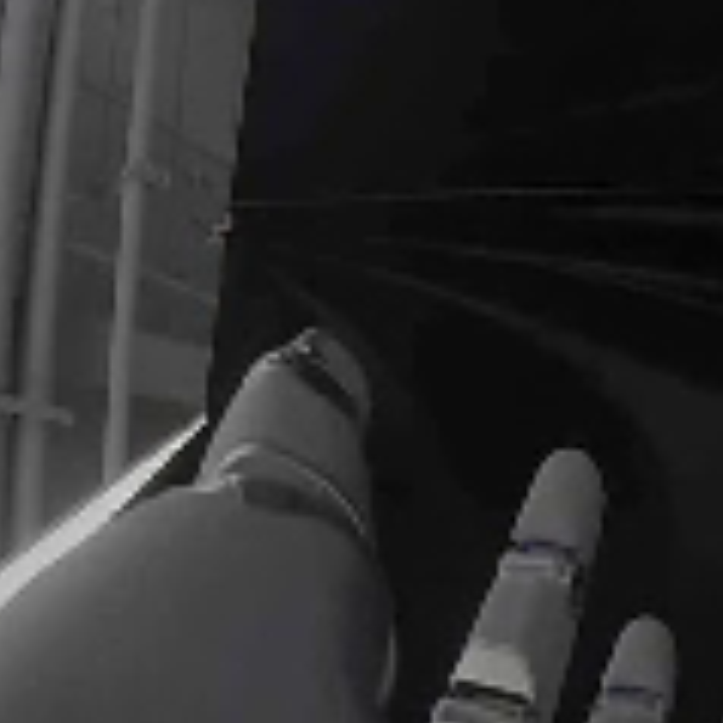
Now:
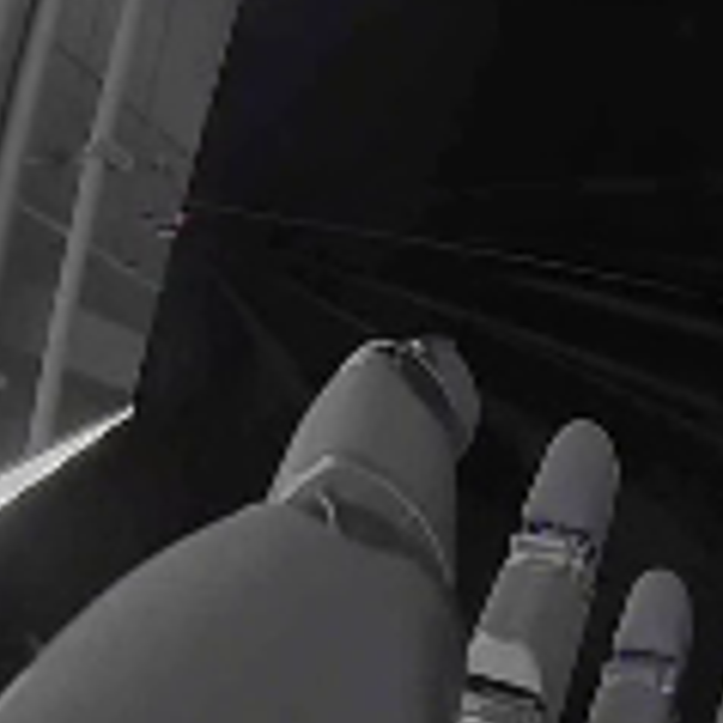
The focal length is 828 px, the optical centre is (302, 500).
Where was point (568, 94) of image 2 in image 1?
[598, 18]
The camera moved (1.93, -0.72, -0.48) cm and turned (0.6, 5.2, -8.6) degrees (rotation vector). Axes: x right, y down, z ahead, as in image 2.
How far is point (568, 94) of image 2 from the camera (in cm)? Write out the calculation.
Match in image 1: (598, 18)
Lens distortion: too large to triangulate
Depth by eye ≈ 129.0 cm
